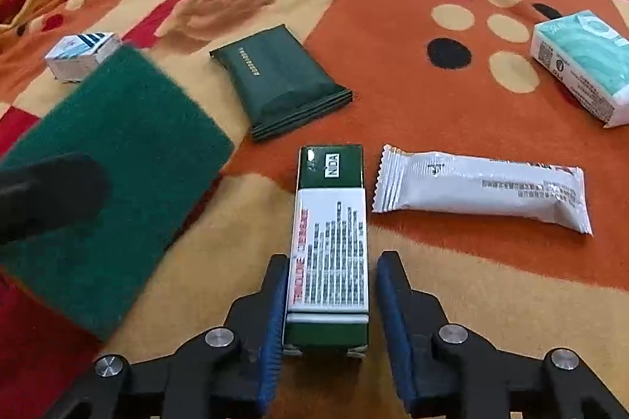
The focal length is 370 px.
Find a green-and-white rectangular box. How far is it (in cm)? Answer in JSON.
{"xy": [329, 246], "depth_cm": 11.0}
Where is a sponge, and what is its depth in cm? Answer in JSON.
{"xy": [114, 180], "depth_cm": 11.3}
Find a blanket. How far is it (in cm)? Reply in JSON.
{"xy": [443, 276], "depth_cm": 11.9}
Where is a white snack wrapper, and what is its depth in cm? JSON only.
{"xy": [482, 189], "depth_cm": 12.8}
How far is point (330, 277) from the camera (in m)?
0.104
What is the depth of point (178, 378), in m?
0.062
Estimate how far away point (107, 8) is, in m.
0.327
